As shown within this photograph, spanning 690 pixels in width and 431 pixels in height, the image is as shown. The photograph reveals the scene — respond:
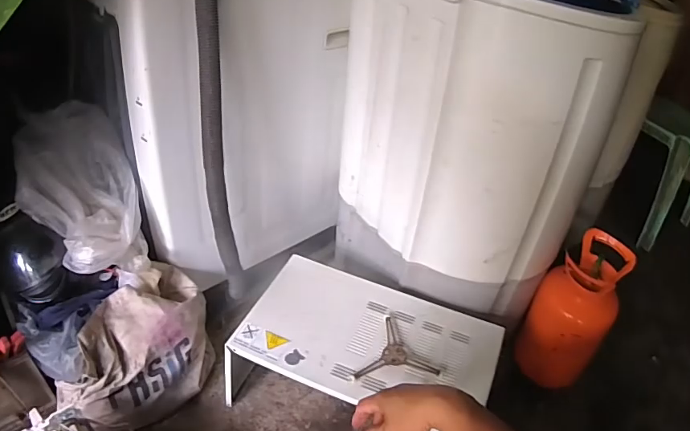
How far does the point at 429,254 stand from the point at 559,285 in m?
0.31

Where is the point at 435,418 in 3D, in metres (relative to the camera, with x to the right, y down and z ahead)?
(0.098, 0.216, 0.492)

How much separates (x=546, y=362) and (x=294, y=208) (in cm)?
64.3

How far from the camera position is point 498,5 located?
61.7cm

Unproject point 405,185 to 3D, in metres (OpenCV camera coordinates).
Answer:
(0.109, -0.054, 0.893)

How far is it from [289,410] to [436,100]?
0.69m

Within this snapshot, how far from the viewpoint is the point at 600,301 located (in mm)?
883

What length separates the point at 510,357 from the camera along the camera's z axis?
3.717ft

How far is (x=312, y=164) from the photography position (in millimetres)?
1094

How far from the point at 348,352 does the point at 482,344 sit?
0.25 meters

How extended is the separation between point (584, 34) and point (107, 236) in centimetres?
86.2

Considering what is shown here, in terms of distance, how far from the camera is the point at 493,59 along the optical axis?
0.66 m

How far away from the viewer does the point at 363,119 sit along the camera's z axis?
94.2 cm

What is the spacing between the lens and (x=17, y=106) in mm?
858

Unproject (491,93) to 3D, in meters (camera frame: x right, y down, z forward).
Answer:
(0.218, -0.180, 0.694)

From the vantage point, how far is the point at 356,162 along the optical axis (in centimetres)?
101.0

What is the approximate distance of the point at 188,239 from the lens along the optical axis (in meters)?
0.95
